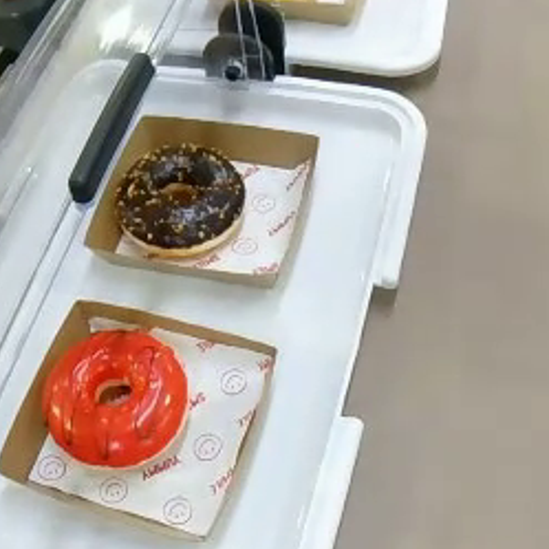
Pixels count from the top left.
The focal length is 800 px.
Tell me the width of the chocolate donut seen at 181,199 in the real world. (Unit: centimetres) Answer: The width of the chocolate donut seen at 181,199 is 9.0 cm.
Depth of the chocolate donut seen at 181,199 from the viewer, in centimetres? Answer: From where the picture was taken, the chocolate donut seen at 181,199 is about 55.6 cm away.
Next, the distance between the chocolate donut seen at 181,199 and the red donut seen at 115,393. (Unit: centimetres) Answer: Measured point to point, the chocolate donut seen at 181,199 and the red donut seen at 115,393 are 15.0 cm apart.
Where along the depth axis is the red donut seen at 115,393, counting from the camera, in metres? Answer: From where the picture was taken, the red donut seen at 115,393 is about 0.507 m away.
